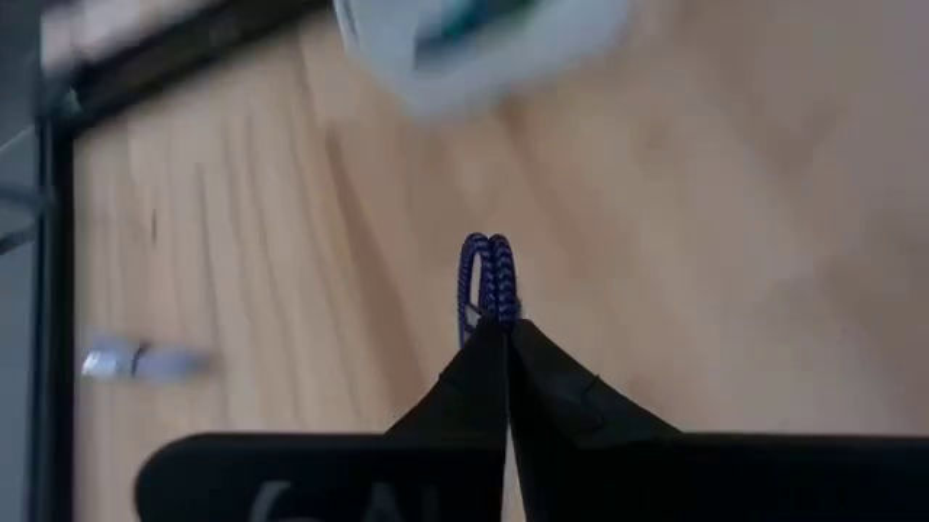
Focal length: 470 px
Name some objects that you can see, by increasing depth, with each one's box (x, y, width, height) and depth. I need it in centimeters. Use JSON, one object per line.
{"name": "white container", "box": [335, 0, 294, 117], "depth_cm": 31.2}
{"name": "black metal frame", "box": [26, 0, 305, 522], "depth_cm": 44.0}

